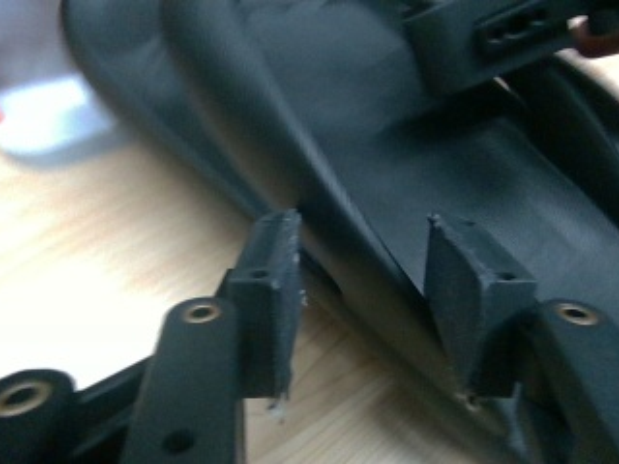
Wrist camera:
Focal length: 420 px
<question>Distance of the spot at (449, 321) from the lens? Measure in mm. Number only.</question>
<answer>87</answer>
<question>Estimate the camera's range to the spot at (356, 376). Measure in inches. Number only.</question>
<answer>6.2</answer>
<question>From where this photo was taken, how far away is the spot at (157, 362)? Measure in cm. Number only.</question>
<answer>5.8</answer>
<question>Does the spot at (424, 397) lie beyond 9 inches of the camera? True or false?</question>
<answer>False.</answer>
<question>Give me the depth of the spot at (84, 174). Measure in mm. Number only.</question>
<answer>212</answer>
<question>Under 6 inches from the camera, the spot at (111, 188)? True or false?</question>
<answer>False.</answer>
